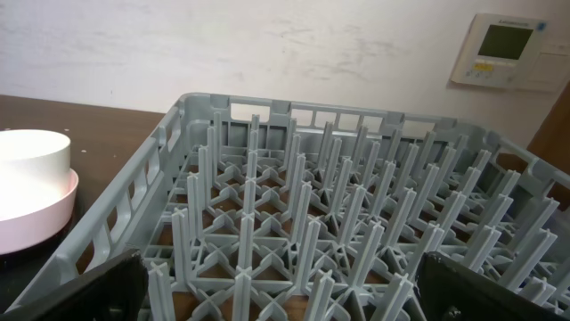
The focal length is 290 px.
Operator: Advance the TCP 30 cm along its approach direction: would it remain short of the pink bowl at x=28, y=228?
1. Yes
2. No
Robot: 2
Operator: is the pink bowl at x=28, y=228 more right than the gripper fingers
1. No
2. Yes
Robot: 1
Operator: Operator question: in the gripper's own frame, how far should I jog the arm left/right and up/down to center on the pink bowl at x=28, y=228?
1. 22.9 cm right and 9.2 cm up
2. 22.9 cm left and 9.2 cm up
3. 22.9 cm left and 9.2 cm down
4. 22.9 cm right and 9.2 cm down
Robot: 3
